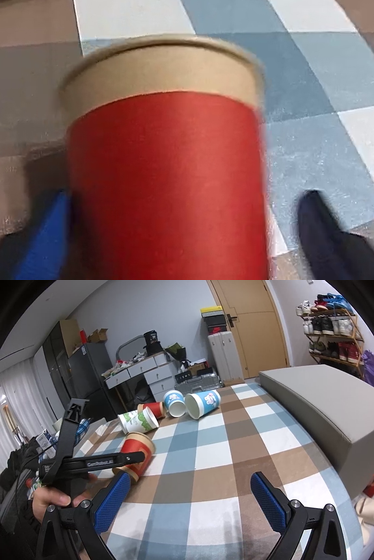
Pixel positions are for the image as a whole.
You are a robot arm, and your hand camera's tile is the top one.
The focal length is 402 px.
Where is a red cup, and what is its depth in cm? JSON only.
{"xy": [168, 199], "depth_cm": 9.2}
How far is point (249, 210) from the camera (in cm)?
9.9
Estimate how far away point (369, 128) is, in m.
0.209
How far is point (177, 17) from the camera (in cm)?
22.7
